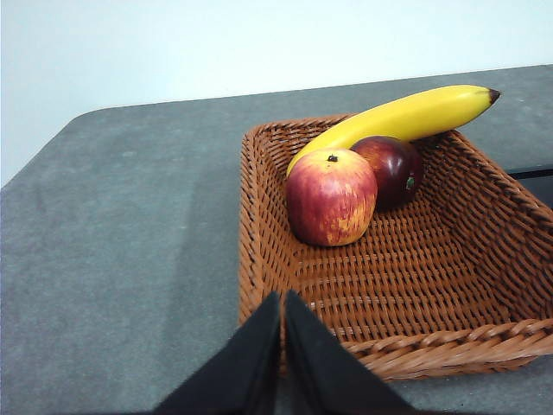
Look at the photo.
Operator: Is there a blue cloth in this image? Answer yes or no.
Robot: no
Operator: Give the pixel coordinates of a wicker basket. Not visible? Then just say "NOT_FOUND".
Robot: (484,259)
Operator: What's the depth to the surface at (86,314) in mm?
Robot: 281 mm
